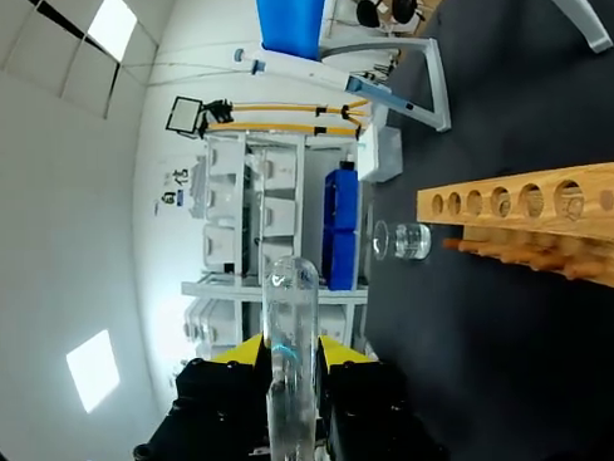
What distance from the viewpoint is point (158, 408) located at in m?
2.440

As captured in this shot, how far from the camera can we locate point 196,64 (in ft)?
7.347

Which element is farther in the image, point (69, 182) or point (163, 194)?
point (163, 194)

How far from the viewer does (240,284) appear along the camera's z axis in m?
1.839

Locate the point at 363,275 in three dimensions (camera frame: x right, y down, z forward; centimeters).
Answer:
(48.9, 38.5, 222.6)

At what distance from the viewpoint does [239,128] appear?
5.463 ft

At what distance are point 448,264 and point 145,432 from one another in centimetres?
360.4

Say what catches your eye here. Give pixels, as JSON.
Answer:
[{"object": "rack", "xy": [539, 219]}, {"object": "small glass beaker", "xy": [403, 239]}, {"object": "tube", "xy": [293, 426]}]

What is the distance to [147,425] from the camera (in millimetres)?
2128

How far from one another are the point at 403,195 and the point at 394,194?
0.156 feet

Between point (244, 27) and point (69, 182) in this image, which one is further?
point (244, 27)

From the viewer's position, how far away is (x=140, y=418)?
2011 mm

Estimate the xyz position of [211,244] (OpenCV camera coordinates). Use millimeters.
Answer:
(-676, 95, 1796)

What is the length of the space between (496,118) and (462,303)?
0.233 metres

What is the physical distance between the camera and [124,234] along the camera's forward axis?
86.08 inches

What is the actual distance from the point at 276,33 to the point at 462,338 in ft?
1.422

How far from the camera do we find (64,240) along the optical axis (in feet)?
4.400
